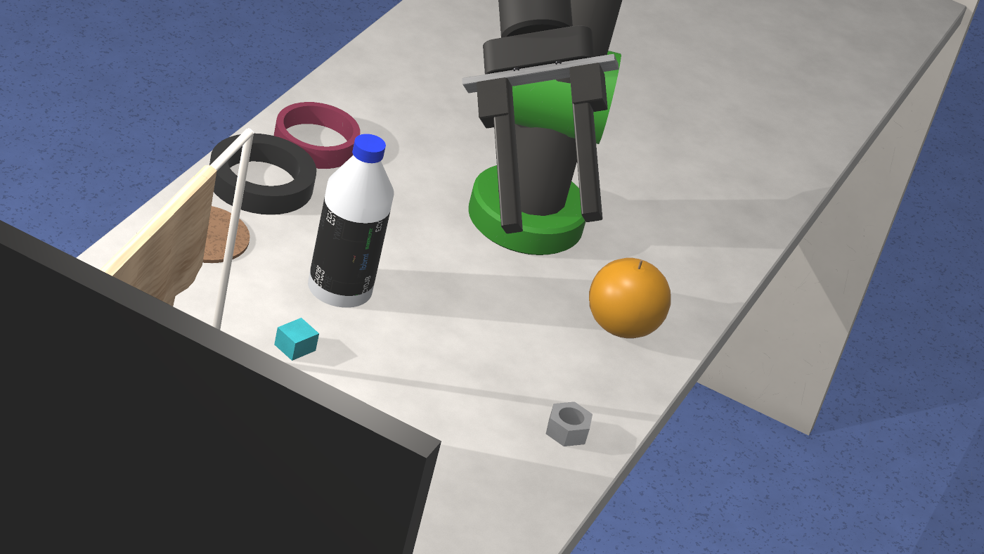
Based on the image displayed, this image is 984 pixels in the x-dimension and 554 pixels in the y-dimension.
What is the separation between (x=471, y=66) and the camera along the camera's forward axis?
8.564ft

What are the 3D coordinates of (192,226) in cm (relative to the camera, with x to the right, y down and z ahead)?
(-25.3, -4.2, 188.7)

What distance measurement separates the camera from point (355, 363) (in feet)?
7.022

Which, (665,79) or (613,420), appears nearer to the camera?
(613,420)

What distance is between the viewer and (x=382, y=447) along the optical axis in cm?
138.1

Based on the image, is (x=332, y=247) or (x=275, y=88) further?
(x=275, y=88)

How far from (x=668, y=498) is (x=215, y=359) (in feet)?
6.300

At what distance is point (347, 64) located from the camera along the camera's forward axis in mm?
2558

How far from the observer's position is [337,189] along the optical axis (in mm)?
2136

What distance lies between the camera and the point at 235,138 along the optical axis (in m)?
2.354

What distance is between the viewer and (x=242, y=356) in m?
1.409

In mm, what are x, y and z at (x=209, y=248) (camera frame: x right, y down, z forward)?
(-282, -28, 2228)

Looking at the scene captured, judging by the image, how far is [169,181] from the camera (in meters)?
3.624

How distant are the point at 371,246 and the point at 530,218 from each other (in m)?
0.228

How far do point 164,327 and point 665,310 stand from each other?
898 millimetres

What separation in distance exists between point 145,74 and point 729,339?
1.145m
